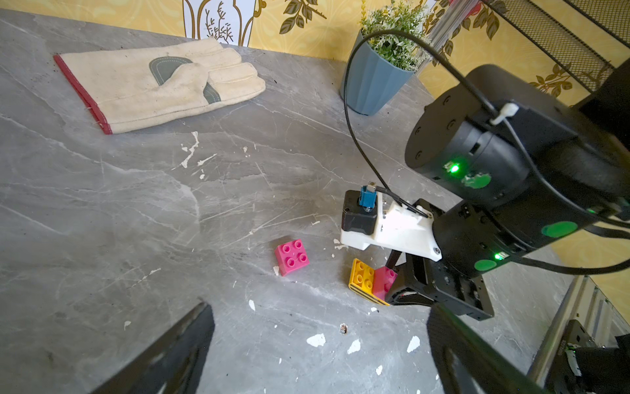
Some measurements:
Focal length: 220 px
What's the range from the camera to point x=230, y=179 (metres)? Close to 0.298 metres.
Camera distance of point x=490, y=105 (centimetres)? Approximately 12.5 centimetres.
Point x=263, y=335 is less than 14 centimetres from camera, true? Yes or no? no
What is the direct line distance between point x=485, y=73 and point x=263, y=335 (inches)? About 10.9 inches, straight-line.
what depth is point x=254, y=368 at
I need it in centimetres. 21.1 centimetres or so.
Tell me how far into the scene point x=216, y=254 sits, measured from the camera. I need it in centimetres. Close to 24.6 centimetres.
